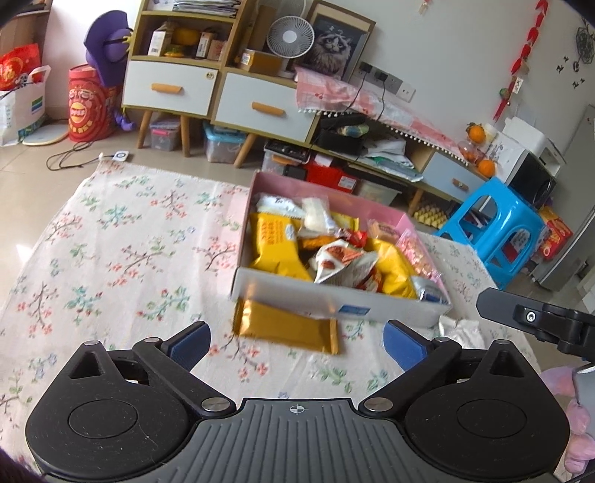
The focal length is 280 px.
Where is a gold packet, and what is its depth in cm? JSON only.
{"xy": [257, 321], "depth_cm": 24.6}
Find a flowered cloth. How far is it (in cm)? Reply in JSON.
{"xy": [137, 257], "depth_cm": 25.7}
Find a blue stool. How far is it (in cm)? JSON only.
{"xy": [513, 217], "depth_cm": 87.1}
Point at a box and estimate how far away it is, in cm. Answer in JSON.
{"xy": [259, 62], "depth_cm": 80.2}
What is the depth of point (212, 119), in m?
0.921
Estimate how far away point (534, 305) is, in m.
0.103
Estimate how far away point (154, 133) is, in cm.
96.1
